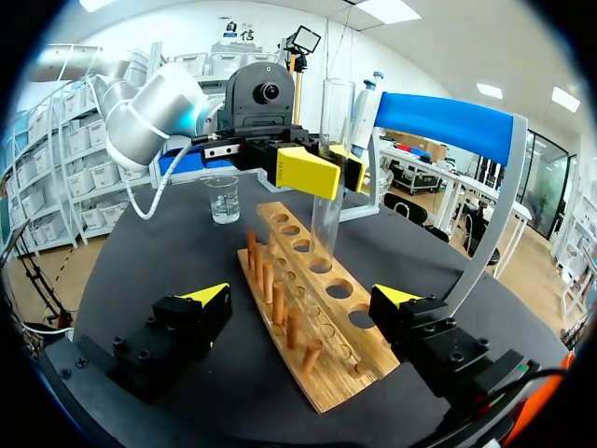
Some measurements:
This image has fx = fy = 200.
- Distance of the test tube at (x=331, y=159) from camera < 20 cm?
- Yes
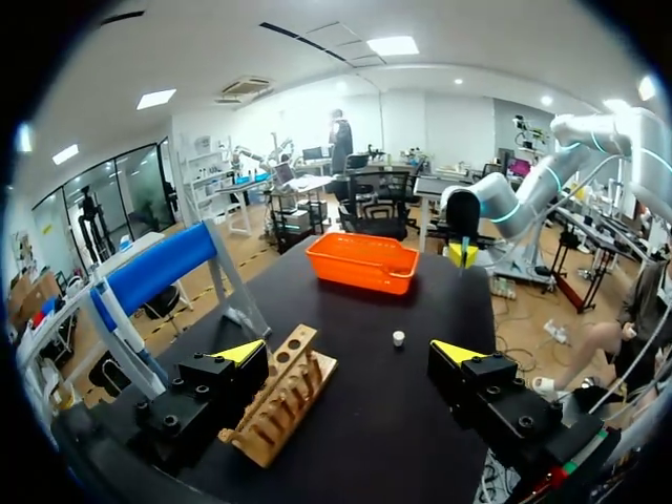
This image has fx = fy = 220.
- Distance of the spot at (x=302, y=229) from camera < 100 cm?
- No
